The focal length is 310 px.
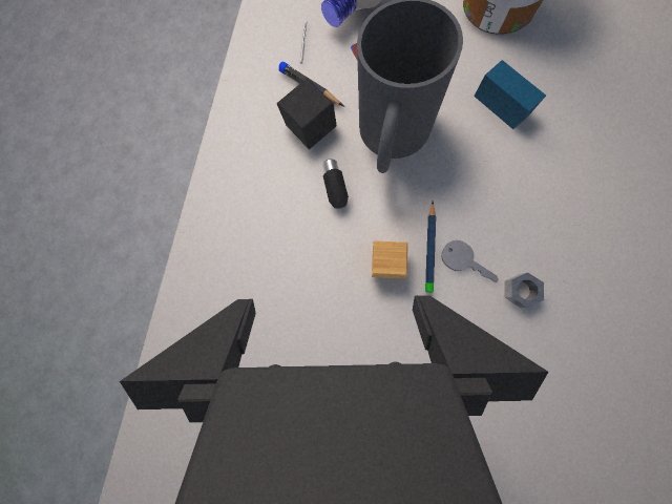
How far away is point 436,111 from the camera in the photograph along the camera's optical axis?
0.820 ft

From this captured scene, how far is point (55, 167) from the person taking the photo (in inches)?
55.27

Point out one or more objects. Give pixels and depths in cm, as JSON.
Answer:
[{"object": "plug", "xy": [335, 184], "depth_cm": 28.3}, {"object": "block", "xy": [390, 259], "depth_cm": 25.6}, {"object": "nut", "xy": [532, 287], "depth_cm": 26.3}, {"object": "pencil", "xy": [431, 250], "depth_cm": 27.6}, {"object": "mug", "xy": [404, 57], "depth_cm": 26.4}, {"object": "key", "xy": [463, 258], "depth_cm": 27.6}]

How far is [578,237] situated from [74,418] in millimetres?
1684

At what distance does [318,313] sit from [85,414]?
1.447m

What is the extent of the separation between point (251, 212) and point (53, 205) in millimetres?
1601

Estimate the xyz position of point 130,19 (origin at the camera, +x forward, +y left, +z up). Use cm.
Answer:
(151.2, 101.5, 115.0)

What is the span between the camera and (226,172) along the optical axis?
316 millimetres

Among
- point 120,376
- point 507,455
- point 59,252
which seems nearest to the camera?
point 507,455

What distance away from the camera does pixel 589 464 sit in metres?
0.243

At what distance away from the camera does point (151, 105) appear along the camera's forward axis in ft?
4.640

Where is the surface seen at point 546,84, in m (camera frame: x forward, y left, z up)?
(0.301, -0.207, 0.165)

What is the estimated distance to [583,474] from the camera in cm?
24.2

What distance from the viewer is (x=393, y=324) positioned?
27.5cm

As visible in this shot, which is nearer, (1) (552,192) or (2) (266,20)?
(1) (552,192)

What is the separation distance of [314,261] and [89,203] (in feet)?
5.008

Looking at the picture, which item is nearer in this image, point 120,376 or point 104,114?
point 120,376

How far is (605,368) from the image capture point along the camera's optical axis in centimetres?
25.4
